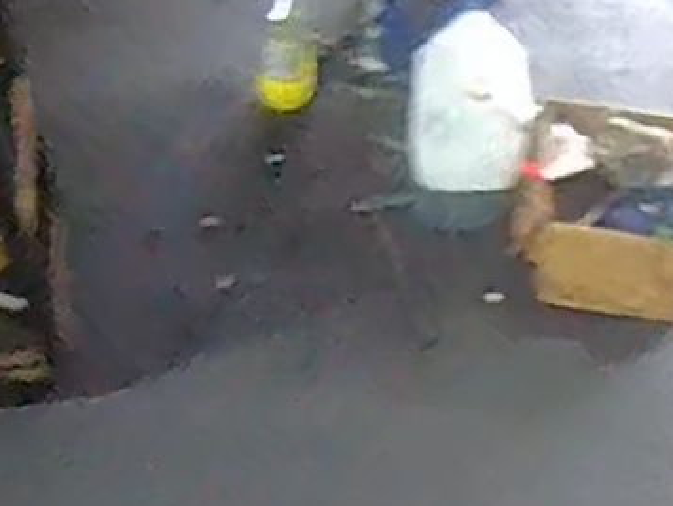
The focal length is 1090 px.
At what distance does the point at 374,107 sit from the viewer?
94.23 inches

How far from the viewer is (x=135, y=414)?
1.863 m

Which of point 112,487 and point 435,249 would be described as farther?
point 435,249

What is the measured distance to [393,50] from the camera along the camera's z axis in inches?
91.26

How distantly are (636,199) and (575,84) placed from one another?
787 millimetres

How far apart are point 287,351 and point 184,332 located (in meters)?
0.186

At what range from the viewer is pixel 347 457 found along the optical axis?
1.933 metres

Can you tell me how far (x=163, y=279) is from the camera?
1.958 metres

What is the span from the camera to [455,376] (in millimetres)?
2016

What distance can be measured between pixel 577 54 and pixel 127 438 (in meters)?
1.457

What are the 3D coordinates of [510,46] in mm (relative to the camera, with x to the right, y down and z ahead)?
(301, -358, 1972)

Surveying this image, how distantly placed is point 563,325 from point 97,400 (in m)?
0.842

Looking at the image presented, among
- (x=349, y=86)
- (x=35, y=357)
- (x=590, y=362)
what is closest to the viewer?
(x=35, y=357)

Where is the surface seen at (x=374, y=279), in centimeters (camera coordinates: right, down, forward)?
(7.0, 5.1, 206.7)

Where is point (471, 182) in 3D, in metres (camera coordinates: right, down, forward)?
(0.235, -0.122, 1.973)

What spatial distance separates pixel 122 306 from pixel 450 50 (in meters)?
0.731

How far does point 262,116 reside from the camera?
2.427m

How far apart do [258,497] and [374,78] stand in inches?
38.02

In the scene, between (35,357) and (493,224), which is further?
(493,224)

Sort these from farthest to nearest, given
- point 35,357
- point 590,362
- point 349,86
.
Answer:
1. point 349,86
2. point 590,362
3. point 35,357

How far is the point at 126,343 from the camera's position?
1912 mm

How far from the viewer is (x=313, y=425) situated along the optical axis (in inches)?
74.43
